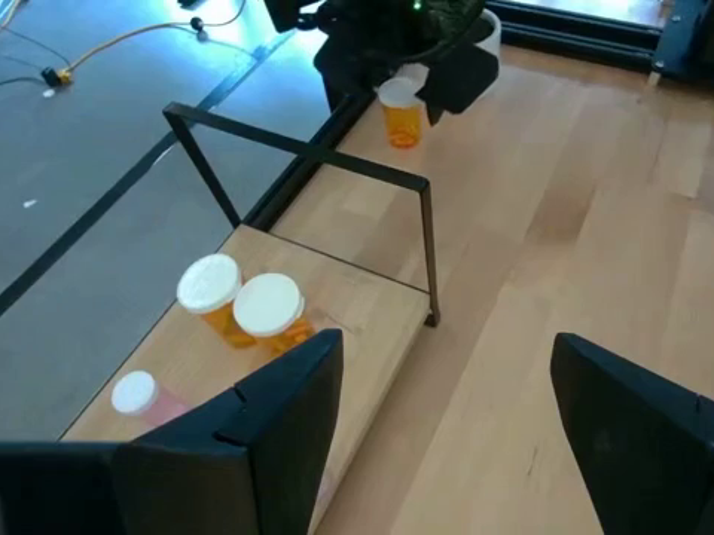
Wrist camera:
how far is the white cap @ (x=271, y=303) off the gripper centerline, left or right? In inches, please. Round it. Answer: left: 4 inches
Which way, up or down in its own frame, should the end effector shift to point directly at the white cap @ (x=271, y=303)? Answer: down
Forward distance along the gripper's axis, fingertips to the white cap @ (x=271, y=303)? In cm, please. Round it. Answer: 20 centimetres
